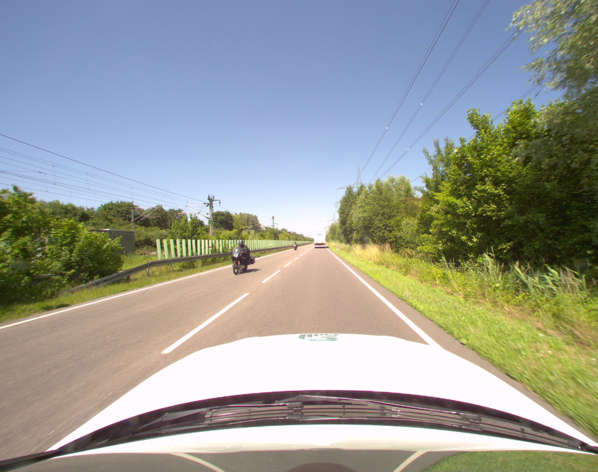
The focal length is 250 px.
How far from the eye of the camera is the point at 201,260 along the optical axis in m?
23.5

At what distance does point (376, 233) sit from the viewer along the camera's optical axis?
3047 centimetres

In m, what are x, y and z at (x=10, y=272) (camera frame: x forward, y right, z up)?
(7.06, -7.60, -0.96)

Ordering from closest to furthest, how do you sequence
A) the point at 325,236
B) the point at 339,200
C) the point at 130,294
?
the point at 130,294 → the point at 339,200 → the point at 325,236

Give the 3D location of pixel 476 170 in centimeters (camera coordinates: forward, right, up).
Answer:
(866, 655, 239)

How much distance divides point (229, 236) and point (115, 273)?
69.8 feet

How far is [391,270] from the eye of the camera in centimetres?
1282

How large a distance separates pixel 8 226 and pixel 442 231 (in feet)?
58.5

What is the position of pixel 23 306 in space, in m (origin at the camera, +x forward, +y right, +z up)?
(6.65, -6.86, -1.75)

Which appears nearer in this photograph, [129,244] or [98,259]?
[98,259]

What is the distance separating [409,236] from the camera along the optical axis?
52.0 feet

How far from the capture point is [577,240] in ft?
20.6

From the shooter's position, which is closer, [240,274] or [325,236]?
[240,274]

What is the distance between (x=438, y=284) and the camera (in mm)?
8109

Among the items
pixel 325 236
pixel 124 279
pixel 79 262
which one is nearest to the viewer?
pixel 79 262

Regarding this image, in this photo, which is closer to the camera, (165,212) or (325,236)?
(325,236)

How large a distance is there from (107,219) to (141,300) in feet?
177

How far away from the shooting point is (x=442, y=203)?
35.4 feet

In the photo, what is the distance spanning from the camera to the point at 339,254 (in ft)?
91.0

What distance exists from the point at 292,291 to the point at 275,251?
1242 inches

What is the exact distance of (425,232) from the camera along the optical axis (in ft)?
51.2

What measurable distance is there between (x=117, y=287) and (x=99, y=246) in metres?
2.96

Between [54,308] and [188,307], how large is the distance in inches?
141
